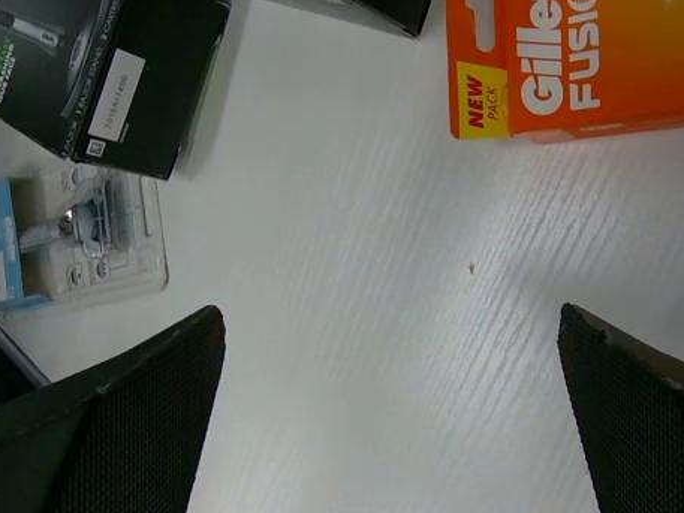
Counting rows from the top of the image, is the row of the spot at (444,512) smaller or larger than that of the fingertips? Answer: The row number is larger for the spot at (444,512).
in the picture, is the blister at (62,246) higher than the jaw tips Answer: Yes.
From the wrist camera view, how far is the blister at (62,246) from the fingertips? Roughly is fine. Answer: Estimated at 31 cm.
